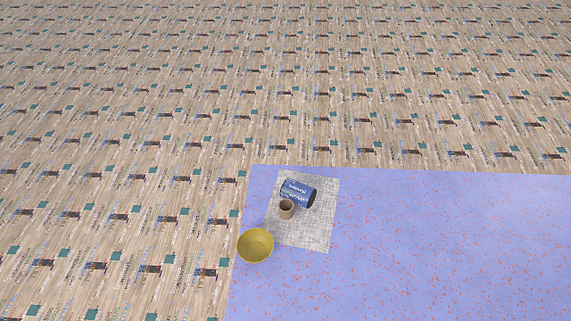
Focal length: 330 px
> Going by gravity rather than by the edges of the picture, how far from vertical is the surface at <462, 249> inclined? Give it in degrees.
90
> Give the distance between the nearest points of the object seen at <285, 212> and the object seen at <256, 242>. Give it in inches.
3.1
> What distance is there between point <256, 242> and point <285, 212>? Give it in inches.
5.2
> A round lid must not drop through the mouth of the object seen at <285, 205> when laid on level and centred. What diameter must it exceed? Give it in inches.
1.8
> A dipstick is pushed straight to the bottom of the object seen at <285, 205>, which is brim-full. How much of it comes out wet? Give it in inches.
2.0
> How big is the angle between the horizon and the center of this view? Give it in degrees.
50
